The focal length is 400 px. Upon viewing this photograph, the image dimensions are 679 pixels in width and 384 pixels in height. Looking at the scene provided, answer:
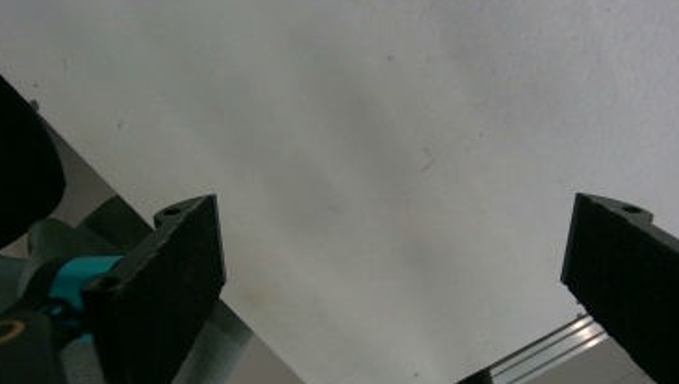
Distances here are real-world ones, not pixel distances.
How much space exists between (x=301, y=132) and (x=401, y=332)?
10.0 cm

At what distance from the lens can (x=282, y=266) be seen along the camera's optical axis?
0.536 ft

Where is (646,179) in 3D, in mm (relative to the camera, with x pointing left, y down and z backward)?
(-128, -5, -164)

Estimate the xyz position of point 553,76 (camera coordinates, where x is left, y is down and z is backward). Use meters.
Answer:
(-0.079, -0.043, -0.147)

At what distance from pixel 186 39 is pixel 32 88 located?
5.3 centimetres

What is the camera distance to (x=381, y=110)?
0.15 metres

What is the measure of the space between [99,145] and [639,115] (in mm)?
202

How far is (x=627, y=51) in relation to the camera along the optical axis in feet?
0.48

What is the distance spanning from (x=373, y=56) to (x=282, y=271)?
0.295 ft

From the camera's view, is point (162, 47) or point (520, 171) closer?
point (162, 47)

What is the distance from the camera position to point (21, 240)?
0.886 ft

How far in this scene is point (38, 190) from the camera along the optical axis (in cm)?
27.6

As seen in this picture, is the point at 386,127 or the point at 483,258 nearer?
the point at 386,127

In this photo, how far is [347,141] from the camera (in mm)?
149

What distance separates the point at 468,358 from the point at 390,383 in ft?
0.13

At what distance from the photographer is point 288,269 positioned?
0.16 m

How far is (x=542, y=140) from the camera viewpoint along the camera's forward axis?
0.15 meters

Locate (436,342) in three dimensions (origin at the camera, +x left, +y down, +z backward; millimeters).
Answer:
(-45, 69, -182)

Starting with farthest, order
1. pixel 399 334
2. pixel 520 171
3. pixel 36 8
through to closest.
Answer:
1. pixel 399 334
2. pixel 520 171
3. pixel 36 8

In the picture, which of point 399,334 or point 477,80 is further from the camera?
point 399,334

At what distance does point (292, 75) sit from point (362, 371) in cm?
13.4

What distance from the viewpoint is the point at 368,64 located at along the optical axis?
14.1 centimetres

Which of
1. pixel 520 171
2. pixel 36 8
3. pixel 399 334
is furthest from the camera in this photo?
pixel 399 334
